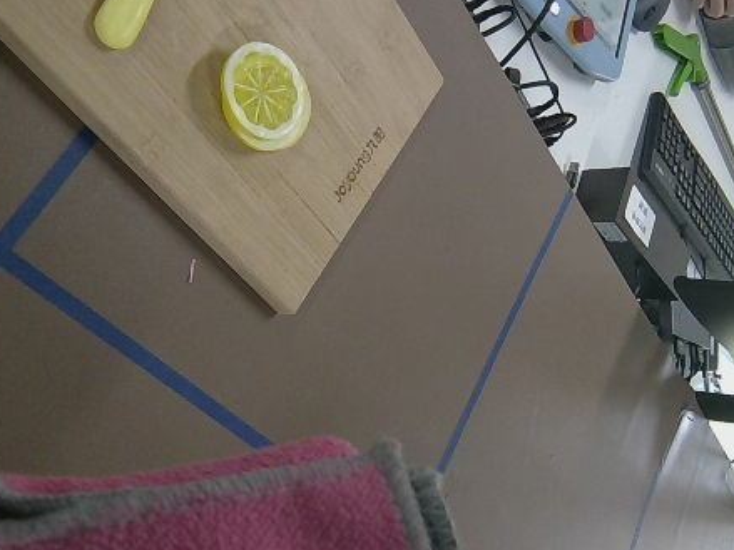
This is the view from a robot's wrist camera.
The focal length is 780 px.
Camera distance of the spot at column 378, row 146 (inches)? Roughly 22.6 inches
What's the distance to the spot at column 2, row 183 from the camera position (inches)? Roughly 16.1 inches
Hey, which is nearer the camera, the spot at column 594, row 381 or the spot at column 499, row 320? The spot at column 499, row 320
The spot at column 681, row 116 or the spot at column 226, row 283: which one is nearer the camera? The spot at column 226, row 283
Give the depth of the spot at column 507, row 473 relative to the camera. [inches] Roughly 28.8 inches
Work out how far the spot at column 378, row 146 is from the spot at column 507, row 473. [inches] Roughly 13.7 inches
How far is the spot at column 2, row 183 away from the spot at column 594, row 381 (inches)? Roughly 25.1 inches
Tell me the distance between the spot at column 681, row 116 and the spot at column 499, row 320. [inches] Roughly 27.7 inches
